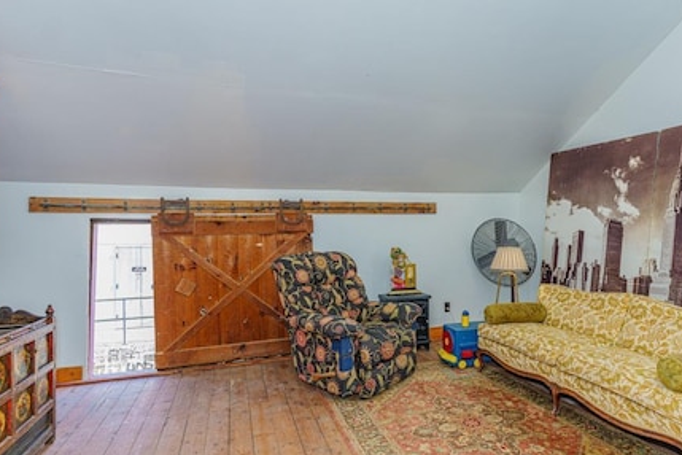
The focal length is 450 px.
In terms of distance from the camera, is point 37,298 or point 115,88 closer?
point 115,88

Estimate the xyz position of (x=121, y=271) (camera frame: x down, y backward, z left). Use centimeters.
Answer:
(44, -476, 216)

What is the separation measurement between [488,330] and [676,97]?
2.58 m

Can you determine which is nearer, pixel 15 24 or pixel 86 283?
pixel 15 24

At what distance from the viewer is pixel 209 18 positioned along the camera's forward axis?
9.92ft

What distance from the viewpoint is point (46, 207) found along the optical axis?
14.3 feet

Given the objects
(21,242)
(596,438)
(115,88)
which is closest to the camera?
(596,438)

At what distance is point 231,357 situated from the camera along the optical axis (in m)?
4.70

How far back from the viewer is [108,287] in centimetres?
472

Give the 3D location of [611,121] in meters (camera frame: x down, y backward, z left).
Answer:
(-1.05, -4.26, -2.68)

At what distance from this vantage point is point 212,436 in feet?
10.2

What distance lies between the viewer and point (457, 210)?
5552mm

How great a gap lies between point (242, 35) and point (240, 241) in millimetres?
2199

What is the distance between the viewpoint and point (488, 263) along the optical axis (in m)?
5.05

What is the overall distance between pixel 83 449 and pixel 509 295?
4528mm

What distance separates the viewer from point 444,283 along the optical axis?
549cm

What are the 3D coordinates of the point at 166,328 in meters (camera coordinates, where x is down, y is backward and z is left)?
(0.97, -4.53, 1.65)

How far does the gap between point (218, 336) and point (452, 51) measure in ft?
11.3

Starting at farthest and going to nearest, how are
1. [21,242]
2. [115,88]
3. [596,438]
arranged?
[21,242] > [115,88] > [596,438]

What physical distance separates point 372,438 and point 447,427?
535 millimetres

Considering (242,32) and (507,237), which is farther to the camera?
(507,237)

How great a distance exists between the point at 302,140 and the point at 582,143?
2941mm

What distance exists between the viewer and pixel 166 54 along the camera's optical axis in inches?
128
